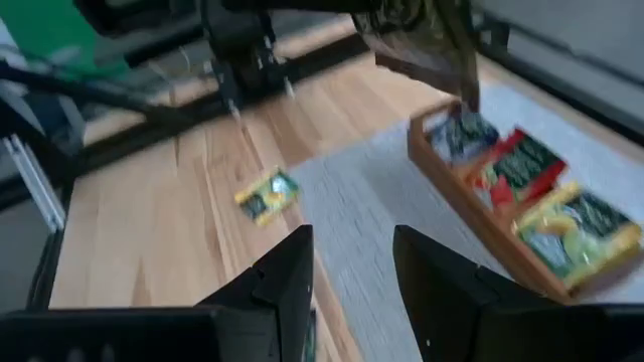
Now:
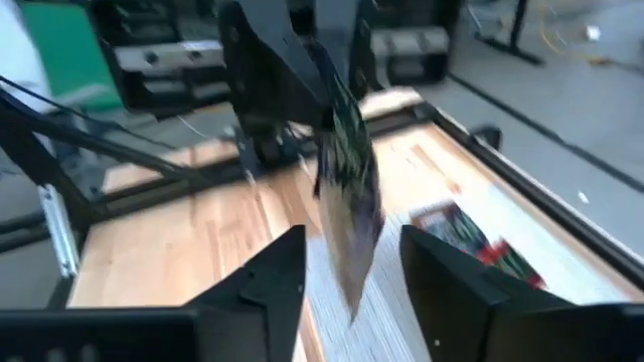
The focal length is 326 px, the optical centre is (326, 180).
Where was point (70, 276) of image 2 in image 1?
[57, 229]
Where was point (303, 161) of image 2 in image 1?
[289, 86]
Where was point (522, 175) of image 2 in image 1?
[535, 66]
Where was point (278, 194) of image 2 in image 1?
[265, 122]
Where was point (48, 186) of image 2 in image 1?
[14, 138]
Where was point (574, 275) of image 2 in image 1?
[599, 162]
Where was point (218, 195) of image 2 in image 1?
[203, 132]
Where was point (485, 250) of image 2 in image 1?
[495, 145]
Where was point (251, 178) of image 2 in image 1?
[234, 110]
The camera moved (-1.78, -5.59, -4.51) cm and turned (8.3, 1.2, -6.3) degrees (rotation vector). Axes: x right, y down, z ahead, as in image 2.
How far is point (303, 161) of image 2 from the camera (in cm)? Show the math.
In image 1: (289, 86)
Lens distortion: small
With the camera's turn undone = (289, 86) rotated by (-8.3, -1.2, 6.3) degrees = (291, 131)
Disparity in y = 131 - 161 = -30 px
Pixels from centre = 131 - 180 = -49 px
Depth = (focal length * move down - pixels from centre * move ahead) / disparity = (326 * (-5.59) - (-49) * (-4.51)) / (-30) = (-1822.34 - 220.99) / (-30) = -2043.33 / (-30) = 68.1 cm
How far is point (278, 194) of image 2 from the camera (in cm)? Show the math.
In image 1: (265, 122)
Lens distortion: small
With the camera's turn undone = (265, 122) rotated by (-8.3, -1.2, 6.3) degrees = (263, 163)
Disparity in y = 163 - 194 = -31 px
Pixels from centre = 163 - 180 = -17 px
Depth = (focal length * move down - pixels from centre * move ahead) / disparity = (326 * (-5.59) - (-17) * (-4.51)) / (-31) = (-1822.34 - 76.67) / (-31) = -1899.01 / (-31) = 61.3 cm
